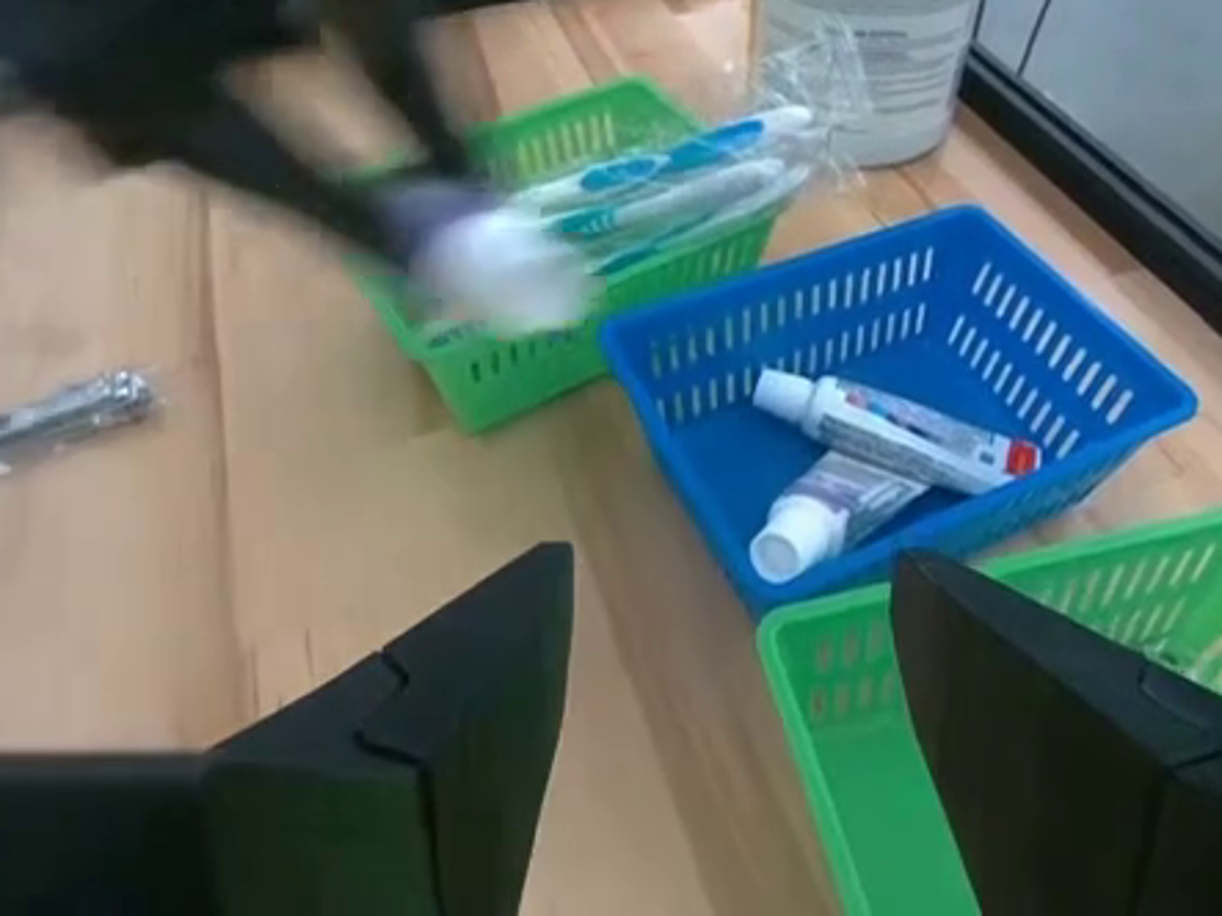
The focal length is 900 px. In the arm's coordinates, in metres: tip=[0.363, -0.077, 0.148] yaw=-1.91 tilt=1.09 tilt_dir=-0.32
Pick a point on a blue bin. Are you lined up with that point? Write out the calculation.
Blue bin: pixel (928, 310)
Spot straight below the gripper: (720, 911)
Error right in the picture ≈ 0.087 m
Error up in the picture ≈ 0.206 m
Picture right, in the arm's axes = (cos(yaw), sin(yaw)) = (cos(-1.91), sin(-1.91)) = (-0.333, -0.943)
Picture up, in the arm's axes = (-sin(yaw), cos(yaw)) = (0.943, -0.333)
Move = error right × picture right + error up × picture up = 0.087 × (-0.333, -0.943) + 0.206 × (0.943, -0.333) = (0.165, -0.151) m
Target = tip + move = (0.363, -0.077) + (0.165, -0.151) = (0.528, -0.228) m
Length of the move = √(0.165² + (-0.151)²) = 0.224 m
Lined up (within 0.02 m)? 0.224 ≥ 0.02, so no
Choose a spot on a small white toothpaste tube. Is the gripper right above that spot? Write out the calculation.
Small white toothpaste tube: pixel (878, 429)
Spot straight below the gripper: (720, 911)
Error right in the picture ≈ 0.058 m
Error up in the picture ≈ 0.145 m
Picture right, in the arm's axes = (cos(yaw), sin(yaw)) = (cos(-1.91), sin(-1.91)) = (-0.333, -0.943)
Picture up, in the arm's axes = (-sin(yaw), cos(yaw)) = (0.943, -0.333)
Move = error right × picture right + error up × picture up = 0.058 × (-0.333, -0.943) + 0.145 × (0.943, -0.333) = (0.117, -0.103) m
Target = tip + move = (0.363, -0.077) + (0.117, -0.103) = (0.480, -0.180) m
Length of the move = √(0.117² + (-0.103)²) = 0.156 m
Lined up (within 0.02 m)? 0.156 ≥ 0.02, so no
